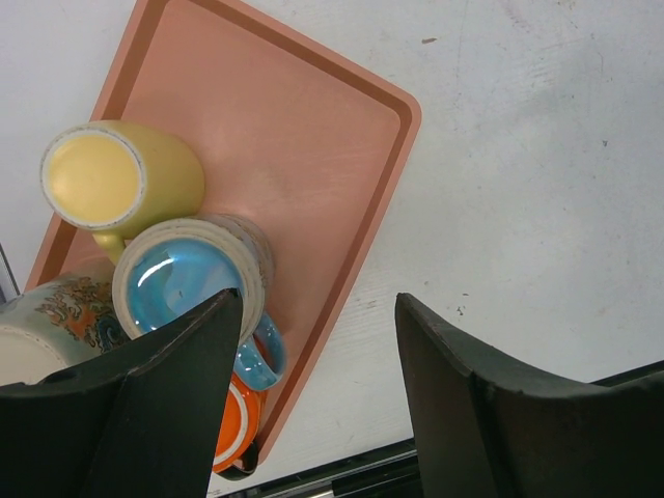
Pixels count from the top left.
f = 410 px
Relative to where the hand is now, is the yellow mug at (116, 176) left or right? Hmm, left.
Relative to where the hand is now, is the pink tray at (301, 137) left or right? Hmm, left.
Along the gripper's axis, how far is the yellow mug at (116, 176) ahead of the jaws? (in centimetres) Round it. About 9 cm along the axis.
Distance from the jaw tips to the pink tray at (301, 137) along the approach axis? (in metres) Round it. Looks like 0.20 m.
